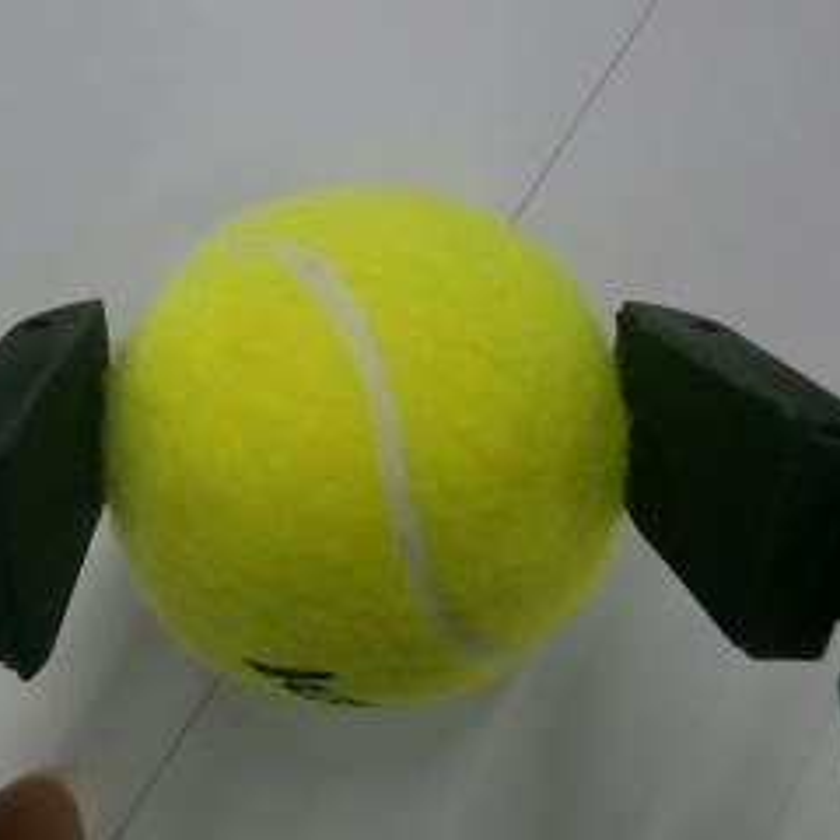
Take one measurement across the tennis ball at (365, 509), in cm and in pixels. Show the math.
True size ≈ 5.2 cm
Edge pixels: (365, 187), (365, 701)
Size in pixels = 701 − 187 = 514 px
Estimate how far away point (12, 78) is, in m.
0.145
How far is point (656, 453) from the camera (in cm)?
8.9
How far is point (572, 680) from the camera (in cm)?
13.0
